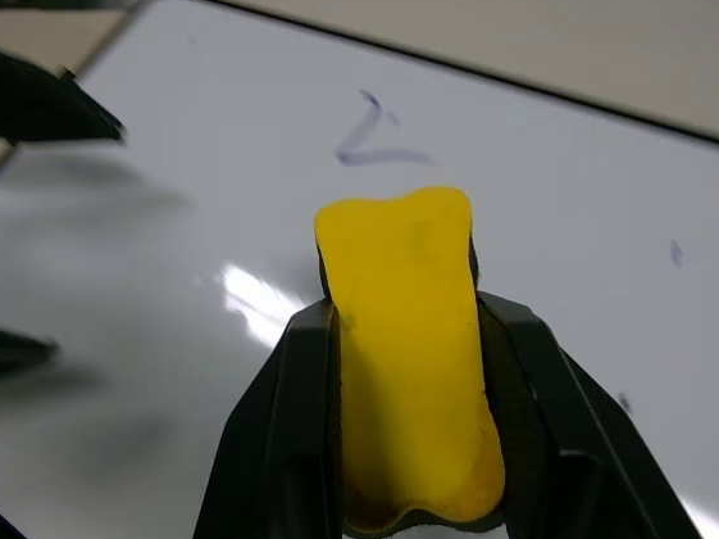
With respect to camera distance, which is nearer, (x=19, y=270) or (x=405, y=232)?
(x=405, y=232)

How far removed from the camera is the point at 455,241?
0.339ft

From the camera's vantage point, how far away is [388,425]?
8.4 centimetres

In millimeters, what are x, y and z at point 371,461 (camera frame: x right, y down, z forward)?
(2, 31, 82)

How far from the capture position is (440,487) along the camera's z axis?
0.257 feet

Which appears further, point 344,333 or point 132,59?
point 132,59

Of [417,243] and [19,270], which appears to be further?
[19,270]

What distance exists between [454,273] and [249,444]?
0.052 m

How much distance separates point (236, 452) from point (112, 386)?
106 mm

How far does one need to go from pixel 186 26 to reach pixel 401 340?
0.189 m

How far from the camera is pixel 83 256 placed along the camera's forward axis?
0.171m

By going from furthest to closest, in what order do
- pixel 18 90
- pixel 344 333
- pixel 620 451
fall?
1. pixel 18 90
2. pixel 344 333
3. pixel 620 451

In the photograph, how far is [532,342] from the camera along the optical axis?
0.257 ft

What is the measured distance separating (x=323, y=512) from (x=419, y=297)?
0.044 metres

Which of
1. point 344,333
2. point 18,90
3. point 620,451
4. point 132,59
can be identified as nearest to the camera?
point 620,451

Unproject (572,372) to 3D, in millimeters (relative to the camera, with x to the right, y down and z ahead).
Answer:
(30, 15, 72)

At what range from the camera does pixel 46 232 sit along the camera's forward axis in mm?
177

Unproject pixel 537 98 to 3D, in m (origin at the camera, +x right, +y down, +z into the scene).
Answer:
(0.062, -0.060, 0.176)

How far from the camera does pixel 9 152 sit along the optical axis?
0.195 meters

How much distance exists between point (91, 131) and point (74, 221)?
0.038 m

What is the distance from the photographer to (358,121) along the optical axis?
7.17 inches

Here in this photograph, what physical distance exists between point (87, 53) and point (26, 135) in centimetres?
8.2

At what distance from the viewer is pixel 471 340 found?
89mm
